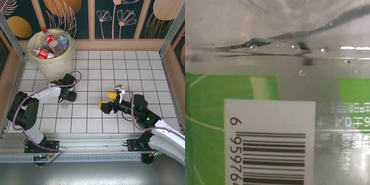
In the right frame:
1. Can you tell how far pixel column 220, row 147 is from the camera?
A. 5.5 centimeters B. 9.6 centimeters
A.
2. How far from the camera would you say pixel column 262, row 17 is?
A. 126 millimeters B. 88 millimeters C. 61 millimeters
C.
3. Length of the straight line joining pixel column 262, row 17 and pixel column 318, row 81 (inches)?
0.7 inches
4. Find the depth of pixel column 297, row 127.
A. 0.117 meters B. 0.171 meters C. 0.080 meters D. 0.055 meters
D.
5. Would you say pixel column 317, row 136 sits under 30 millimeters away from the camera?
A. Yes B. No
B.
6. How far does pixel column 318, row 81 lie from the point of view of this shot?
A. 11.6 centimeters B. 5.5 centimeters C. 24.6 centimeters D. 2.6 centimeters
B.
